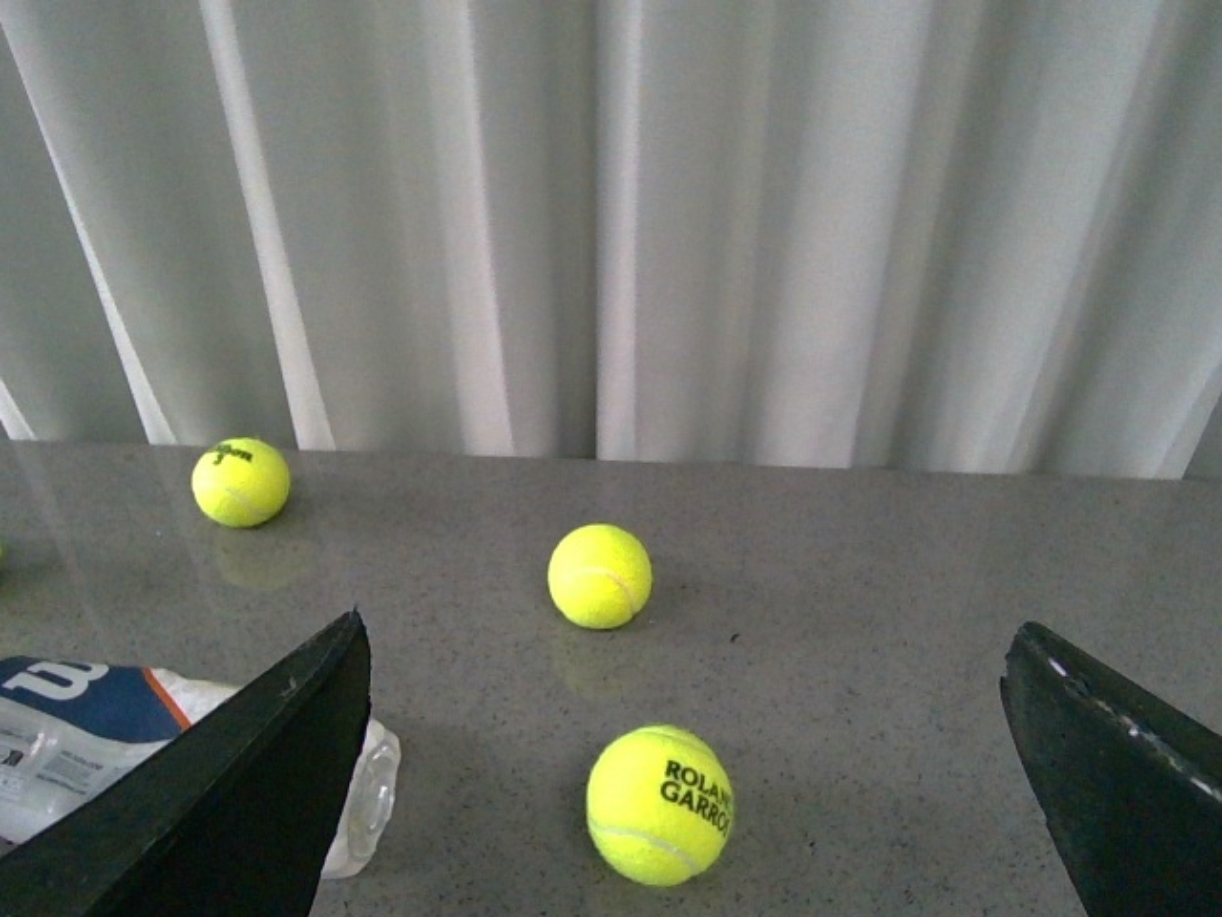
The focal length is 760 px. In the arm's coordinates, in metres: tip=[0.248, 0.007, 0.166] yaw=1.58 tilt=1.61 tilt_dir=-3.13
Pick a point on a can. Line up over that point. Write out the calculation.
Can: at (67, 734)
Spot straight below the gripper: below the picture
Offset right in the picture ≈ -0.238 m
Offset up in the picture ≈ 0.143 m
Picture right, in the arm's axes = (cos(yaw), sin(yaw)) = (cos(1.58), sin(1.58)) = (-0.009, 1.000)
Picture up, in the arm's axes = (-sin(yaw), cos(yaw)) = (-1.000, -0.009)
Move = offset right × picture right + offset up × picture up = -0.238 × (-0.009, 1.000) + 0.143 × (-1.000, -0.009) = (-0.141, -0.239) m
Goal = tip + move = (0.248, 0.007) + (-0.141, -0.239) = (0.107, -0.232) m
Distance to move = √((-0.141)² + (-0.239)²) = 0.277 m
Lined up already (within 0.02 m)? 0.277 ≥ 0.02, so no
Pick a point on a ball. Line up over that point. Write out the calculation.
Ball: at (659, 805)
Spot straight below the gripper: below the picture
Offset right in the picture ≈ 0.006 m
Offset up in the picture ≈ 0.146 m
Picture right, in the arm's axes = (cos(yaw), sin(yaw)) = (cos(1.58), sin(1.58)) = (-0.009, 1.000)
Picture up, in the arm's axes = (-sin(yaw), cos(yaw)) = (-1.000, -0.009)
Move = offset right × picture right + offset up × picture up = 0.006 × (-0.009, 1.000) + 0.146 × (-1.000, -0.009) = (-0.146, 0.005) m
Goal = tip + move = (0.248, 0.007) + (-0.146, 0.005) = (0.102, 0.012) m
Distance to move = √((-0.146)² + 0.005²) = 0.146 m
Lined up already (within 0.02 m)? 0.146 ≥ 0.02, so no
